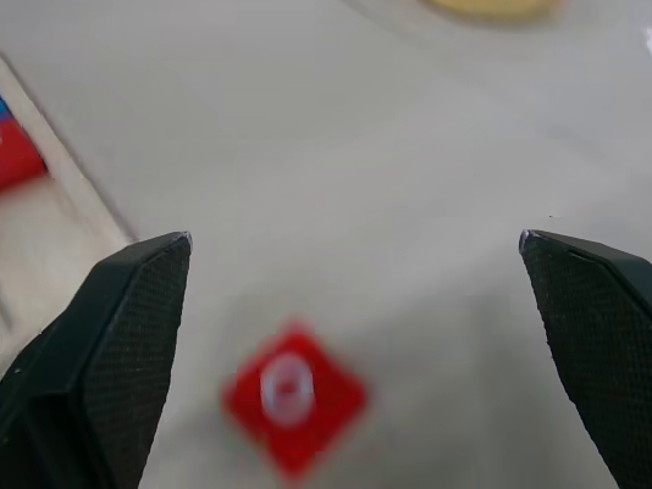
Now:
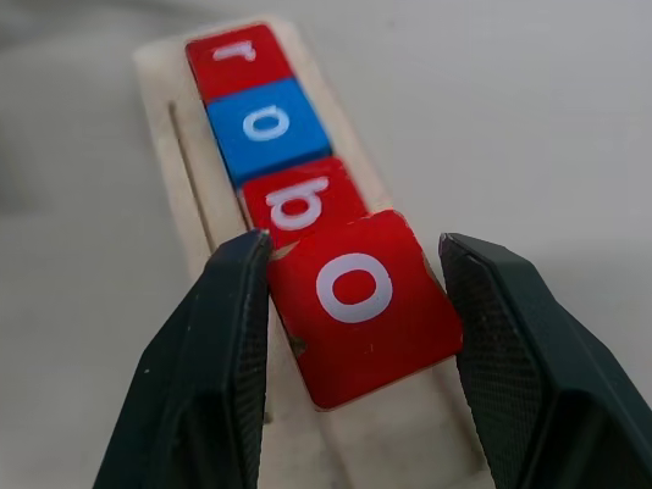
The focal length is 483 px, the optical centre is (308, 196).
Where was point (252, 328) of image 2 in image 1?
on the gripper
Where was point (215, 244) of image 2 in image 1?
out of view
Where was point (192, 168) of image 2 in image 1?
out of view
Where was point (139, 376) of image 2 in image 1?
on the gripper
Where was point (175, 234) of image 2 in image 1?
out of view
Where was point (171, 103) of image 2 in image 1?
out of view
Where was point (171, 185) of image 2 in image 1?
out of view
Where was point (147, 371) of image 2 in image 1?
on the gripper
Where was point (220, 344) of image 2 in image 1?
on the gripper
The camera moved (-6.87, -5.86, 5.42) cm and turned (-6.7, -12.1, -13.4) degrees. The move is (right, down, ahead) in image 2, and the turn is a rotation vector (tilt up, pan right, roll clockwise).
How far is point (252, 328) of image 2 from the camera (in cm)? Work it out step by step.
Same point in image 1: it moves with the camera, so can't triangulate
Depth by eye ≈ 7.1 cm
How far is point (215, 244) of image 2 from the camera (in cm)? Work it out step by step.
Same point in image 1: out of view, so can't triangulate
Depth by eye ≈ 13.5 cm
